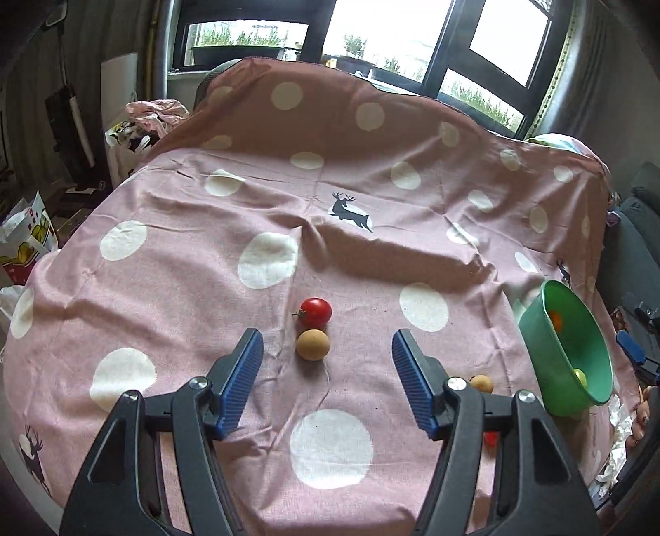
Operator: Is the tan ball located at (312, 345)'s width under 10 millimetres?
1) Yes
2) No
Robot: 2) No
Operator: Is the tomato located at (314, 311)'s width under 17 millimetres?
1) Yes
2) No
Robot: 2) No
Operator: Is the tomato located at (314, 311) farther from the camera than the cloth located at (305, 181), or is it the other way around?
1) the tomato
2) the cloth
Robot: 2) the cloth
